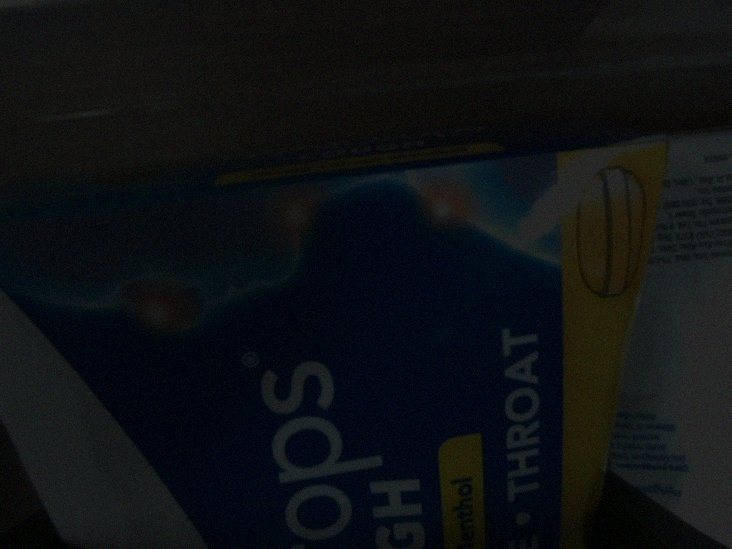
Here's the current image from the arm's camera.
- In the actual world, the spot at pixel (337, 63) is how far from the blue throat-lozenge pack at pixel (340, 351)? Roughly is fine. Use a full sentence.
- The direct distance between the spot at pixel (337, 63) and the blue throat-lozenge pack at pixel (340, 351) works out to 10 centimeters.
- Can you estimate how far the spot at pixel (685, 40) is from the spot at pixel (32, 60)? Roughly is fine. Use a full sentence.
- distance from the spot at pixel (32, 60) to the spot at pixel (685, 40) is roughly 18 centimeters
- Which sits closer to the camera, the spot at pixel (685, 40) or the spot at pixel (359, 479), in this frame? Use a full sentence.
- Of the spot at pixel (359, 479) and the spot at pixel (685, 40), the one nearer the lens is the spot at pixel (359, 479).
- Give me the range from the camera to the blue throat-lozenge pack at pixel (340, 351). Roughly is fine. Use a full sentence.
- The camera's distance to the blue throat-lozenge pack at pixel (340, 351) comes out to 6 centimeters.
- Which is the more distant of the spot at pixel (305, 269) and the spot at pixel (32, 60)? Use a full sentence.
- Of the spot at pixel (305, 269) and the spot at pixel (32, 60), the more distant from the viewpoint is the spot at pixel (32, 60).
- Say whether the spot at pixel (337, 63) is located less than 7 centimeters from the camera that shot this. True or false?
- False.
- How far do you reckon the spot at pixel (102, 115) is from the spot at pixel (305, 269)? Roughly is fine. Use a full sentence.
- Between the spot at pixel (102, 115) and the spot at pixel (305, 269), the distance is 12 centimeters.
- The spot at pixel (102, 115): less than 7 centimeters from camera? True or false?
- False.
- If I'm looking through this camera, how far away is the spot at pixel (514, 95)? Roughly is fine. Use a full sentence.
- From the lens, the spot at pixel (514, 95) is about 13 centimeters away.
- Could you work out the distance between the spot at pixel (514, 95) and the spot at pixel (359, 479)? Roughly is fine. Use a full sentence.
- The vector from the spot at pixel (514, 95) to the spot at pixel (359, 479) has a length of 11 centimeters.
